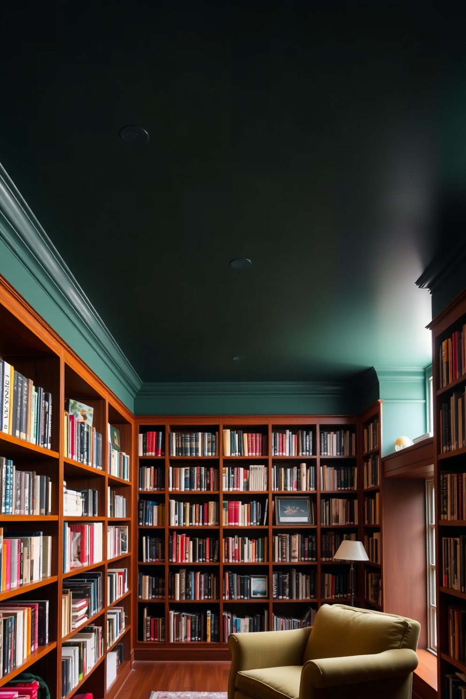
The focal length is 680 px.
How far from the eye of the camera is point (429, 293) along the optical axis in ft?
14.2

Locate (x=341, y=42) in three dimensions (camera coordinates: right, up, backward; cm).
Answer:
(32, 90, -200)

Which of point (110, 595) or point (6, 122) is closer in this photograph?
point (6, 122)

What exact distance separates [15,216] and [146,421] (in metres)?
4.50

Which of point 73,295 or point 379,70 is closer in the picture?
point 379,70

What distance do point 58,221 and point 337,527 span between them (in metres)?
5.02

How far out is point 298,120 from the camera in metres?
2.40

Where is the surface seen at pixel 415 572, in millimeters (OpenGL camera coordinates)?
(1639, -1996, -6074)

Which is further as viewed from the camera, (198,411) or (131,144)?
(198,411)

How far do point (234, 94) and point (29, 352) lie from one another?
2.04 m

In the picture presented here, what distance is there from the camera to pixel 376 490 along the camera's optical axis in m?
6.59

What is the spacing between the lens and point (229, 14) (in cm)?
190

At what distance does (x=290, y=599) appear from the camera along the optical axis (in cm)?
700

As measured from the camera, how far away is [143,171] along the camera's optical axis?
2773 millimetres

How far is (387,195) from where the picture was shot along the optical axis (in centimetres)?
301

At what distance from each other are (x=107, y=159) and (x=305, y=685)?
2.99 metres

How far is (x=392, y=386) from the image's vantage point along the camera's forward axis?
6.47 meters

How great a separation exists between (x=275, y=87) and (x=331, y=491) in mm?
5587

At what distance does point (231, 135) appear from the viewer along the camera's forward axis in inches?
98.9

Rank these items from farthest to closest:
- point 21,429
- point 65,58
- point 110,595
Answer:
point 110,595 → point 21,429 → point 65,58

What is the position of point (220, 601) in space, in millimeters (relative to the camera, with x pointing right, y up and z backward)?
(-128, -2585, -6957)

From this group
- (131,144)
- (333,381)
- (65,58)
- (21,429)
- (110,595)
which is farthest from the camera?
(333,381)

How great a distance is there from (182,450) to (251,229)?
4.28 m
